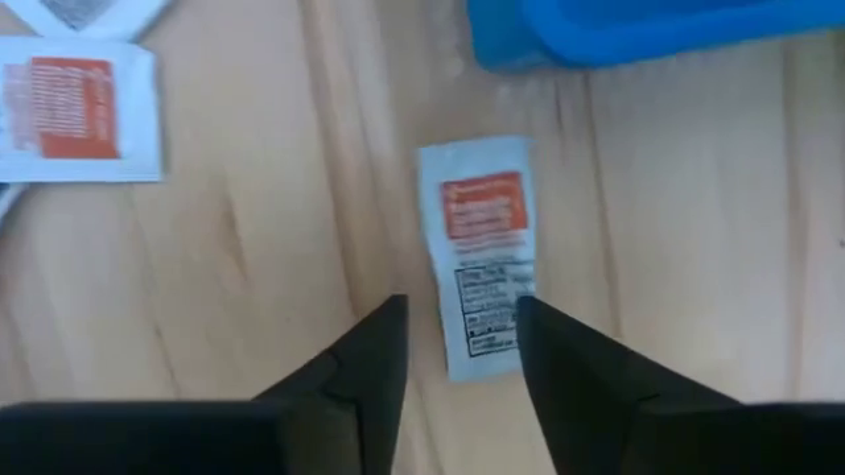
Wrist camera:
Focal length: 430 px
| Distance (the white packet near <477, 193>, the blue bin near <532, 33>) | 5.5cm |
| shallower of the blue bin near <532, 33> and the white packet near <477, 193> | the blue bin |
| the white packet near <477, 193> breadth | 2.8cm |
